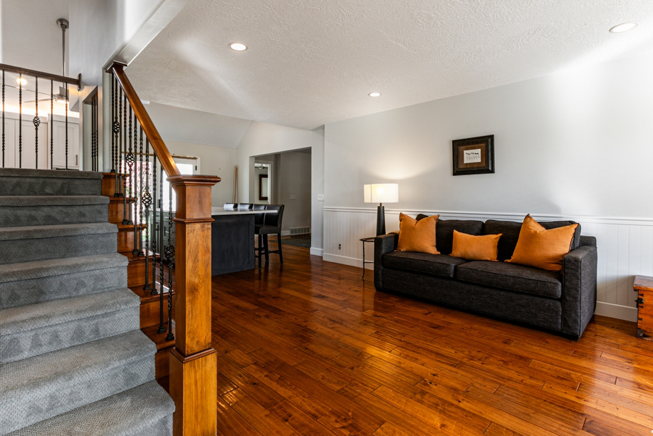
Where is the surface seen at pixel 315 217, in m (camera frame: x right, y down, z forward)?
(-0.21, -0.01, 6.28)

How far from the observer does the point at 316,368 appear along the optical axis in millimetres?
2097

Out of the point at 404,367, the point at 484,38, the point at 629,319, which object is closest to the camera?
the point at 404,367

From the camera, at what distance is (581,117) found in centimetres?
319

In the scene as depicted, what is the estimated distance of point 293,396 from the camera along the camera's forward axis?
1.81 m

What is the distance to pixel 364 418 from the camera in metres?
1.64

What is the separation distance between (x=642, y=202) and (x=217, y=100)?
4565 mm

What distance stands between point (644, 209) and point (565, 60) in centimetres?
150

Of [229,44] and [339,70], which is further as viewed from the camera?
[339,70]

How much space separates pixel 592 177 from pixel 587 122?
1.71ft

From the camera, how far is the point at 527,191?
3529mm

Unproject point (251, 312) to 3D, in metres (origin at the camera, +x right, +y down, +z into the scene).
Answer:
(-0.72, 0.89, 3.09)

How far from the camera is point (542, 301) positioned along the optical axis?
270 centimetres

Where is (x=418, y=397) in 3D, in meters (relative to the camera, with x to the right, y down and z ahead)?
(0.50, 0.98, 1.82)

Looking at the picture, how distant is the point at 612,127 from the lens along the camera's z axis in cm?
304

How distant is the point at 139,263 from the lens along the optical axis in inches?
82.4

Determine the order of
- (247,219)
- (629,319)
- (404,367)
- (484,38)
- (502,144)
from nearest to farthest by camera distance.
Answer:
(404,367) < (484,38) < (629,319) < (502,144) < (247,219)

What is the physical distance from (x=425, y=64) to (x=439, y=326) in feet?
7.84

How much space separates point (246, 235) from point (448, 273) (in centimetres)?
288

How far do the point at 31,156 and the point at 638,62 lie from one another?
28.7 feet

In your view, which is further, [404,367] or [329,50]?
[329,50]

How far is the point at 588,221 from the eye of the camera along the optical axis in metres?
3.19
